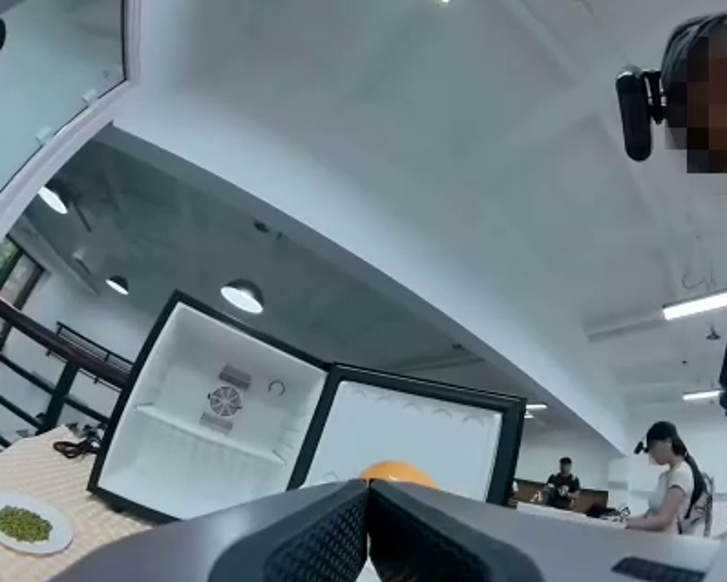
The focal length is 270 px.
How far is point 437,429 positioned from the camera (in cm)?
45.7

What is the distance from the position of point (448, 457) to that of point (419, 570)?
1.430 feet

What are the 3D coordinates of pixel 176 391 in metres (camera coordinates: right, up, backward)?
(-0.508, -0.254, -0.625)

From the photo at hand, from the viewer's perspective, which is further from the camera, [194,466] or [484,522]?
[194,466]

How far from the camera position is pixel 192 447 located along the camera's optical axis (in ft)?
1.948

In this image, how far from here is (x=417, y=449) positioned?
44.9 centimetres

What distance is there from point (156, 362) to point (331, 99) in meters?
1.832

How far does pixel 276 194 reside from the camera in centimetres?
159.3

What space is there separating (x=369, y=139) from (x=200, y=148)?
1.092 meters

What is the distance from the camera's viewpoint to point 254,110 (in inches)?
67.75

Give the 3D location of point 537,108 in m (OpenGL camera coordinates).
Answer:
(1.060, 1.175, -1.446)

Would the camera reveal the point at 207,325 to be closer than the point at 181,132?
Yes

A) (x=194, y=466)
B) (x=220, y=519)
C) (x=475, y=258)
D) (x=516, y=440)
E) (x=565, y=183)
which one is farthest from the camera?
(x=475, y=258)

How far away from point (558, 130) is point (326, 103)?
1.489m

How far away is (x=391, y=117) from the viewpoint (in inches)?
68.46

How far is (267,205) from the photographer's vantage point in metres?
1.555

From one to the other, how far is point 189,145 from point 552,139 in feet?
7.344

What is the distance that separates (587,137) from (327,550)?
2.290 m

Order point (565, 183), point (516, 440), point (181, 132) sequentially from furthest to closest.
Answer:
point (565, 183)
point (181, 132)
point (516, 440)

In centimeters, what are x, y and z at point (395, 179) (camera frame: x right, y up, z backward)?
(23.5, 83.6, -203.4)

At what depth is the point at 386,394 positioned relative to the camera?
1.744 ft

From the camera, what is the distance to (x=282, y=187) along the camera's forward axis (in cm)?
163.0

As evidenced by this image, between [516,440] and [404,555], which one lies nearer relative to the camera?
[404,555]
